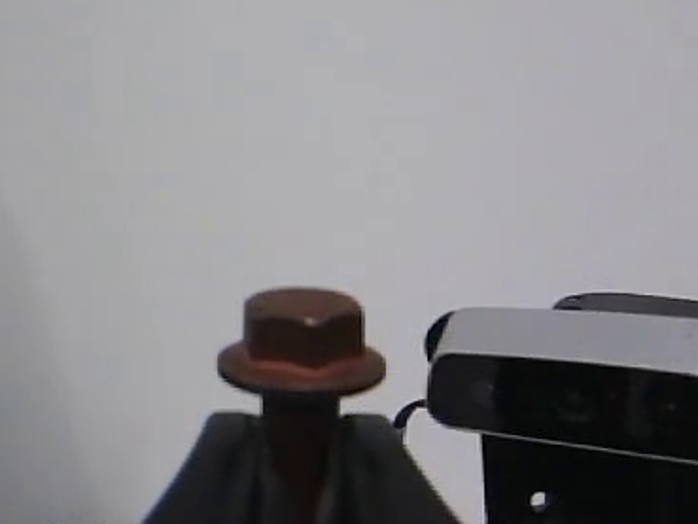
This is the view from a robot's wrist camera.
Query: Distance from point 178,125 to point 127,498? Use centimeters. Use a full sentence.
Result: The straight-line distance between point 127,498 and point 178,125 is 32.1 cm.
Query: Which has the larger depth value, point 14,61 or point 640,356? Use a full sentence.
Result: Between point 640,356 and point 14,61, the one that lies farther from the camera is point 14,61.
Query: how far apart point 61,415 and point 326,154
Use centimeters. Use a full sentence.
Result: distance from point 61,415 to point 326,154 is roughly 33.5 cm
Query: How much distance lies between point 14,61 and point 640,356, point to point? Use centimeters. Use a full sentence.
Result: From point 14,61 to point 640,356 it is 65.1 cm.
Query: Which of point 61,415 and point 326,154 is the camera farther from? Use a full sentence.
Result: Given point 61,415 and point 326,154, the farther one from the lens is point 61,415.
